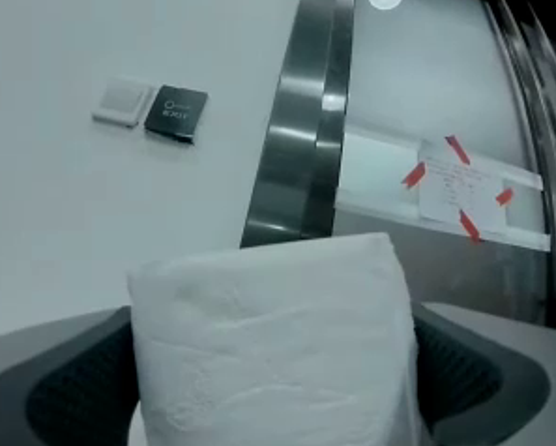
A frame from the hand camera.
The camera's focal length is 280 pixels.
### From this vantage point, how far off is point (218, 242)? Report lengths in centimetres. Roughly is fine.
40 centimetres.

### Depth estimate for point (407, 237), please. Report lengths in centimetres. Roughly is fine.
64 centimetres.

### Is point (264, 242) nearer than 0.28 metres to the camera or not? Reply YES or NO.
NO.

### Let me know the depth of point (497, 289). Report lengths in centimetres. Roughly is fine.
64 centimetres.

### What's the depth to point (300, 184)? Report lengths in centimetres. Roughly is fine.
38 centimetres.

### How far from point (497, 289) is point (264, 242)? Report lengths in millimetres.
666 millimetres.

